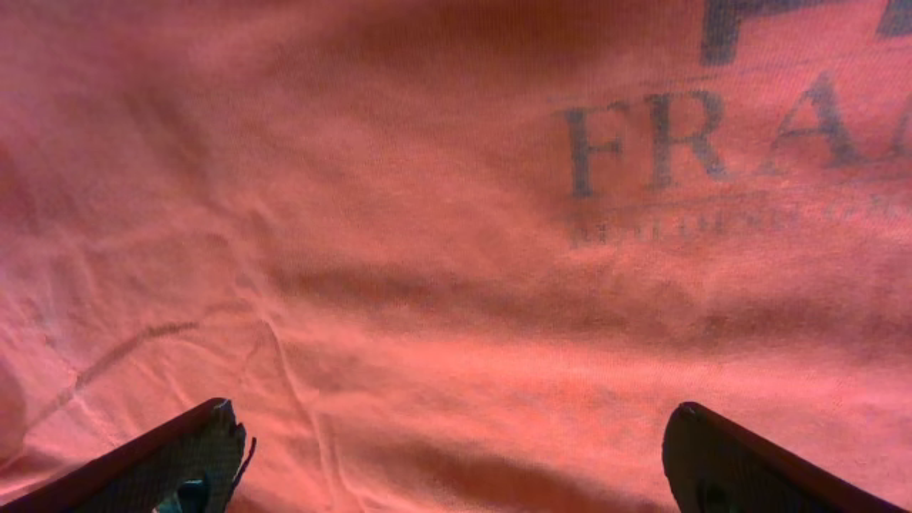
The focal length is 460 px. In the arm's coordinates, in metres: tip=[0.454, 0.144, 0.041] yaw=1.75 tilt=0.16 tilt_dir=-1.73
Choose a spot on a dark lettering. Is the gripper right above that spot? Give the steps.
Dark lettering: at (821, 94)
Where the gripper would land: (475, 316)
Offset right in the image ≈ 0.075 m
Offset up in the image ≈ 0.064 m
Image right, in the arm's axes = (cos(yaw), sin(yaw)) = (cos(1.75), sin(1.75)) = (-0.178, 0.984)
Image up, in the arm's axes = (-sin(yaw), cos(yaw)) = (-0.984, -0.178)
Move = offset right × image right + offset up × image up = 0.075 × (-0.178, 0.984) + 0.064 × (-0.984, -0.178) = (-0.076, 0.062) m
Goal = tip + move = (0.454, 0.144) + (-0.076, 0.062) = (0.378, 0.206) m
Length of the move = √((-0.076)² + 0.062²) = 0.098 m
Lined up (within 0.02 m)? 0.098 ≥ 0.02, so no
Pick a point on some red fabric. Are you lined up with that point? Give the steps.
Red fabric: at (308, 244)
Where the gripper would land: (475, 316)
Offset right in the image ≈ -0.050 m
Offset up in the image ≈ 0.019 m
Image right, in the arm's axes = (cos(yaw), sin(yaw)) = (cos(1.75), sin(1.75)) = (-0.178, 0.984)
Image up, in the arm's axes = (-sin(yaw), cos(yaw)) = (-0.984, -0.178)
Move = offset right × image right + offset up × image up = -0.050 × (-0.178, 0.984) + 0.019 × (-0.984, -0.178) = (-0.010, -0.053) m
Goal = tip + move = (0.454, 0.144) + (-0.010, -0.053) = (0.444, 0.091) m
Length of the move = √((-0.010)² + (-0.053)²) = 0.054 m
Lined up (within 0.02 m)? 0.054 ≥ 0.02, so no
